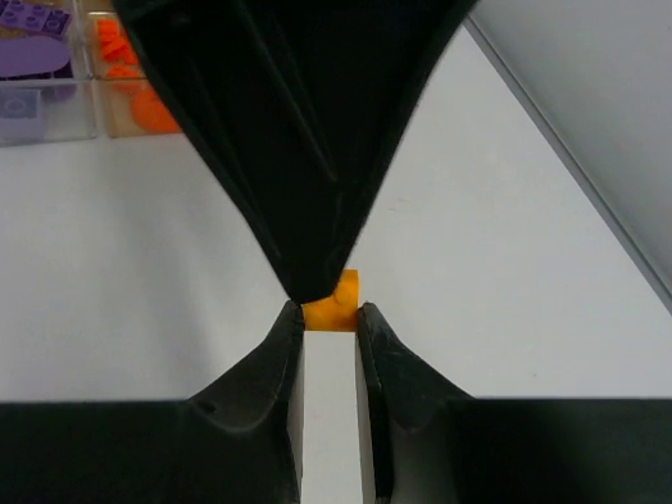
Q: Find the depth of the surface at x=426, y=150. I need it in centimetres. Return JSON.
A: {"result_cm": 49.1}
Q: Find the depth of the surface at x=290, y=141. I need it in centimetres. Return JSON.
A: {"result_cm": 11.3}
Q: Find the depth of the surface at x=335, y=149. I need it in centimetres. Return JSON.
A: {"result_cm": 11.3}
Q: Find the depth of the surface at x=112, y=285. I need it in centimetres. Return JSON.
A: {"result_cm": 33.8}
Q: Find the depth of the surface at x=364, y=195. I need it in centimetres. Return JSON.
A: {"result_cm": 11.7}
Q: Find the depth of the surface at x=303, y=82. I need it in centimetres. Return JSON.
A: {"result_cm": 10.7}
